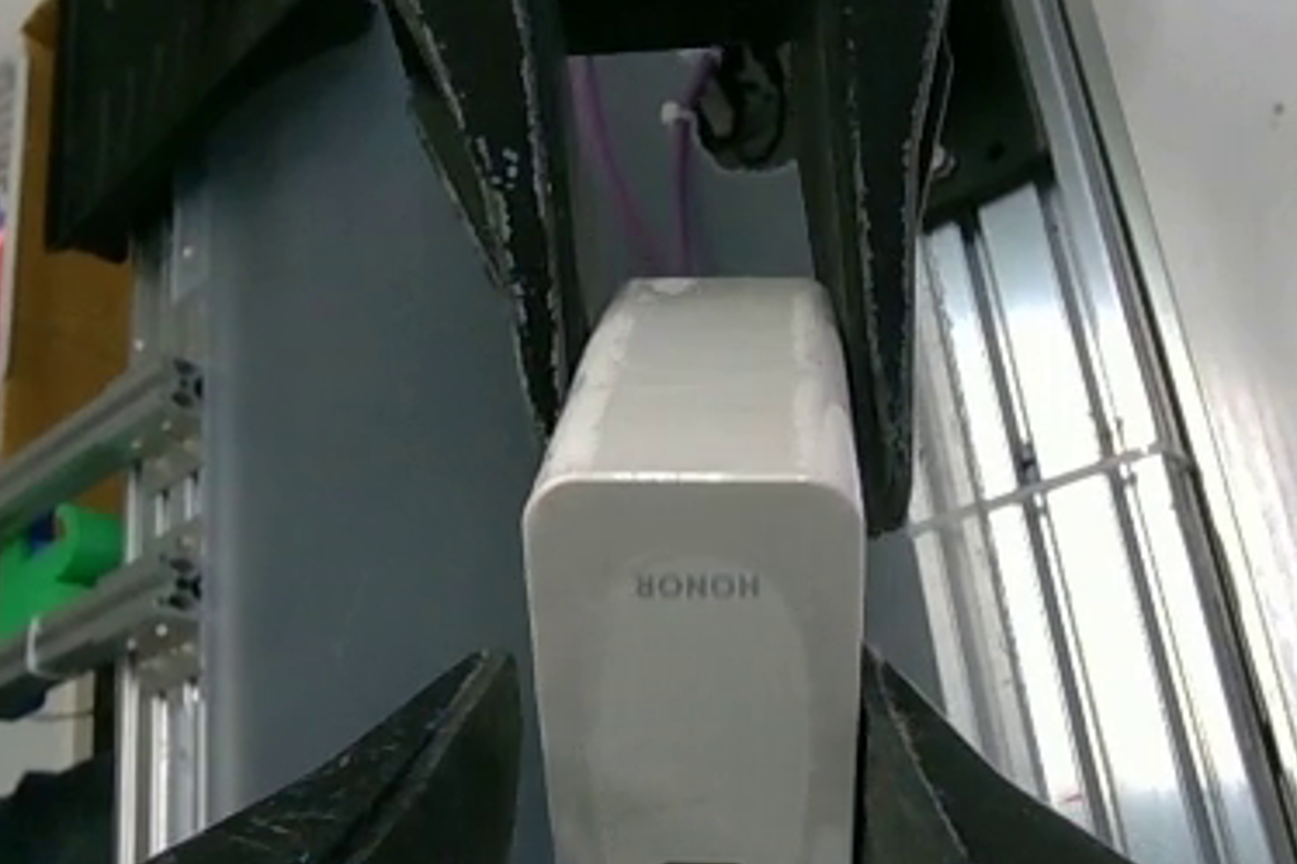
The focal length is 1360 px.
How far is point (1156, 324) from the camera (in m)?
0.425
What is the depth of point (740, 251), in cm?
53.9
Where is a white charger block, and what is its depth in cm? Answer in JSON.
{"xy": [691, 529], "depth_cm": 11.4}
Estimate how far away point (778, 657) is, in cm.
11.8
